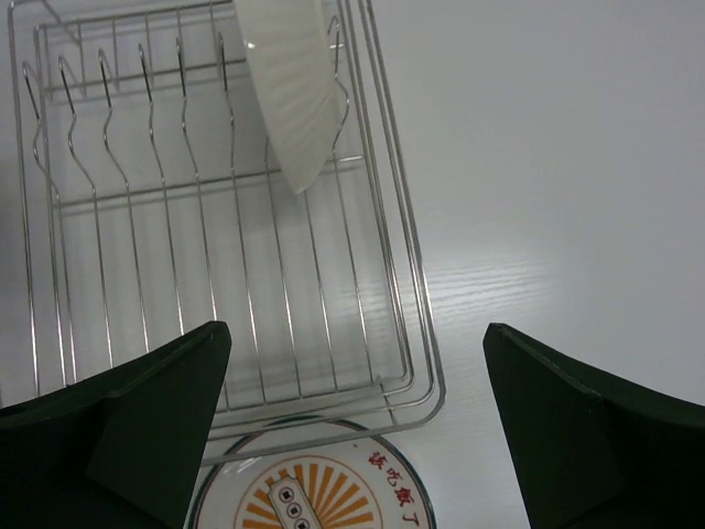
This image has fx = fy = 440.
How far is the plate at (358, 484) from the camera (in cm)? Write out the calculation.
Physical span: about 17.4 cm
Edges: (203, 483), (421, 483)
Apparent span = 421 - 203 = 218 px
Depth = focal length * physical span / apparent span = 440 * 17.4 / 218 = 35.1 cm
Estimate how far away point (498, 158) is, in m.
0.401
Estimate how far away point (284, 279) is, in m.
0.383
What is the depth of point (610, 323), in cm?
38.5
